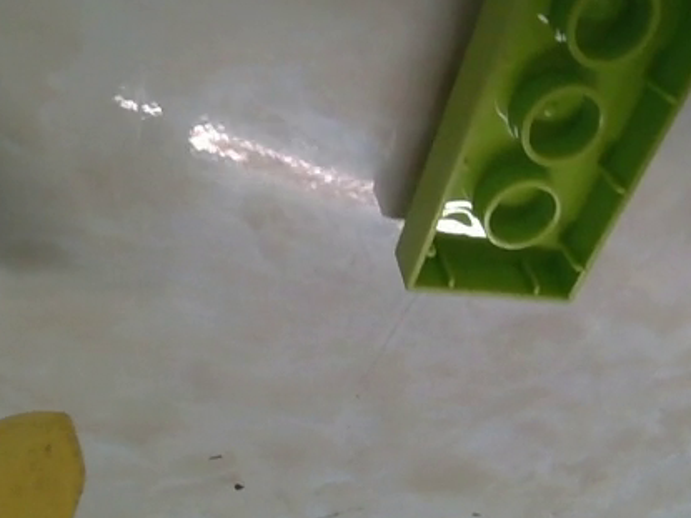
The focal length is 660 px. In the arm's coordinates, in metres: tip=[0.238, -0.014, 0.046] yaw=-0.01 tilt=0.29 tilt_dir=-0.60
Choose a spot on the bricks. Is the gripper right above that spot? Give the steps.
Bricks: pixel (578, 82)
Going straight down, the gripper lands at: (353, 287)
Gap right in the image: about 0.032 m
Gap up in the image: about 0.043 m
Image right, in the arm's axes = (cos(yaw), sin(yaw)) = (cos(-0.01), sin(-0.01)) = (1.000, -0.010)
Image up, in the arm's axes = (-sin(yaw), cos(yaw)) = (0.010, 1.000)
Move = gap right * image right + gap up * image up = 0.032 * (1.000, -0.010) + 0.043 * (0.010, 1.000) = (0.032, 0.043) m
Target = tip + move = (0.238, -0.014) + (0.032, 0.043) = (0.270, 0.029) m
Distance to move = sqrt(0.032^2 + 0.043^2) = 0.054 m
Lined up (within 0.02 m)? 0.054 >= 0.02, so no
